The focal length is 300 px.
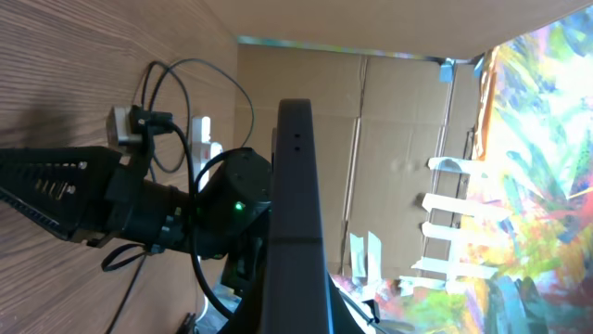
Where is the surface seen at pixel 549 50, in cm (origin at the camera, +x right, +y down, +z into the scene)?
(88.0, -40.7, 103.9)

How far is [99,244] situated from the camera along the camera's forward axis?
0.866 ft

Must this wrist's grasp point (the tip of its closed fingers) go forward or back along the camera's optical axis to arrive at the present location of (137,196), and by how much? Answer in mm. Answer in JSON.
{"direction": "forward", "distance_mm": 162}

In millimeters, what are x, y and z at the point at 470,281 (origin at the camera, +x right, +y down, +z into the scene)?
(676, 445, 1167)

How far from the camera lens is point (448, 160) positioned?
1.083 metres

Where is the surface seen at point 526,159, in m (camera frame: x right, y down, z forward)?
(0.840, -0.031, 1.091)

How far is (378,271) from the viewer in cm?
115.9

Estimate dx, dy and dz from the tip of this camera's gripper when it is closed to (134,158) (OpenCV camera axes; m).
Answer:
(-0.138, -0.042, 0.160)

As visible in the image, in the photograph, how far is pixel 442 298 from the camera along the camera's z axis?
46.41 inches

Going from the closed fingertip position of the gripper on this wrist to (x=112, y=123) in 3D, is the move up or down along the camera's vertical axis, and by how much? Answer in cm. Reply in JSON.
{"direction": "up", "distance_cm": 7.6}

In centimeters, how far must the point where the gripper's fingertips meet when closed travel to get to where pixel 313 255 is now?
2.8

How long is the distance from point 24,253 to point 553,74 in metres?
1.449

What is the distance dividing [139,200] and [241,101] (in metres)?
0.851

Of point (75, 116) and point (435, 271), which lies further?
point (435, 271)

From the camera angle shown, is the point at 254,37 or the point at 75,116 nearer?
the point at 75,116

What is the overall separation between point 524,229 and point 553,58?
0.623 m

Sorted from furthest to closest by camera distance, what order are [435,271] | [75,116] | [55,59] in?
[435,271]
[75,116]
[55,59]

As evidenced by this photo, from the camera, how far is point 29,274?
0.939ft

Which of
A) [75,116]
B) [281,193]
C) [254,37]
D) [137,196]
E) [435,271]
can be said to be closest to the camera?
[281,193]

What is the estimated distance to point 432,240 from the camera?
1.135 m

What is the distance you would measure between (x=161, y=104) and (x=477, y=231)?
1157 mm

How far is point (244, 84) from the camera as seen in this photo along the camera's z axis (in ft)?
3.463

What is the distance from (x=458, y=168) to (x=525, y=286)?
1.860ft

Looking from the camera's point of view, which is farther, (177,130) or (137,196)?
(177,130)

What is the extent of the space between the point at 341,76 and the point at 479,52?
0.434 m

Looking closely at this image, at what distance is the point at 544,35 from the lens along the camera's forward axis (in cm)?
103.1

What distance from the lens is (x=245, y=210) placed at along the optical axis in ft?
0.848
